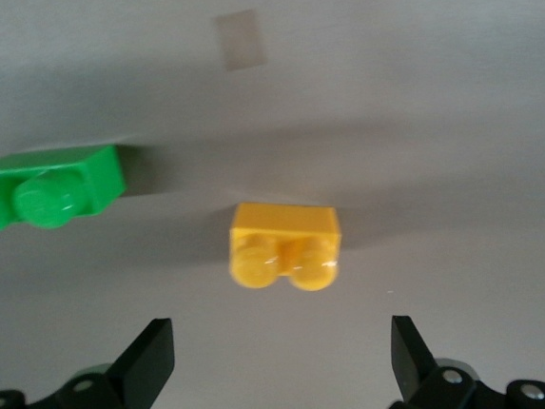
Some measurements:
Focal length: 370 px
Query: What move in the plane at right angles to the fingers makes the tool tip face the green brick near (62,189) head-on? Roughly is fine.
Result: Left 11 cm, up 6 cm
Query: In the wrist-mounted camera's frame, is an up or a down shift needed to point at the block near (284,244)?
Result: Up
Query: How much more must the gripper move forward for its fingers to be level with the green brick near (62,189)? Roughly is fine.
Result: About 2 cm
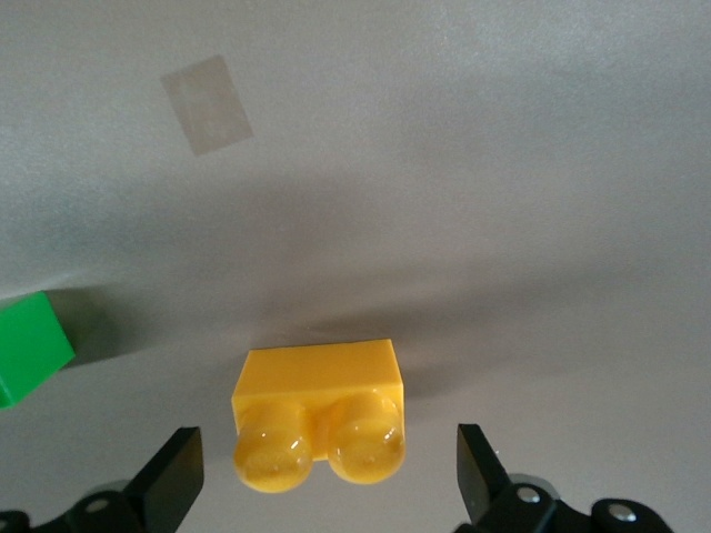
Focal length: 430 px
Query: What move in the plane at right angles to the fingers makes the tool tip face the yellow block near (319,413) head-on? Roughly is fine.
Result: Left 0 cm, up 1 cm
